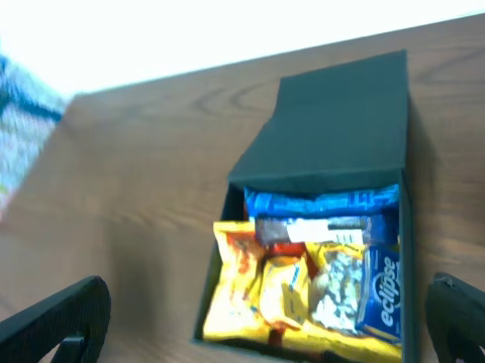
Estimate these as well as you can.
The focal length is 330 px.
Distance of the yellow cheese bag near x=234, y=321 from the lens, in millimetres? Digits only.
318
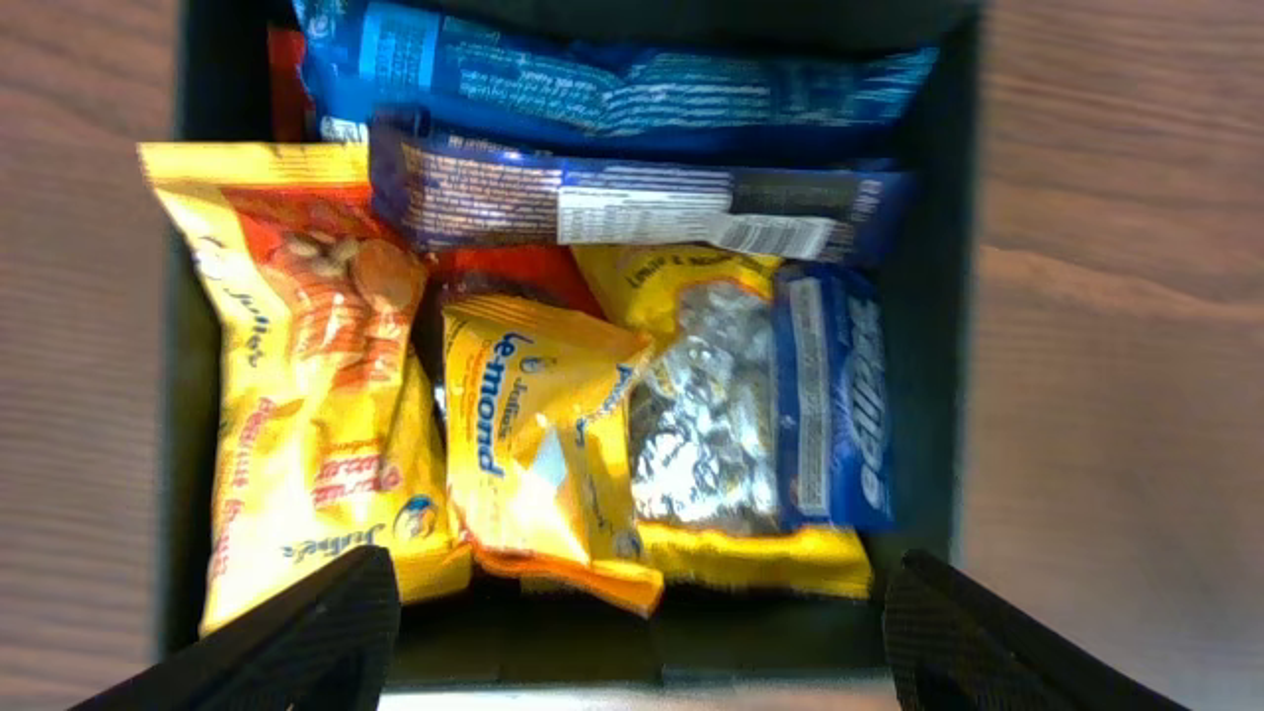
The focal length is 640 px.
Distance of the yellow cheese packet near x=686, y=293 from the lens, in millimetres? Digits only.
180
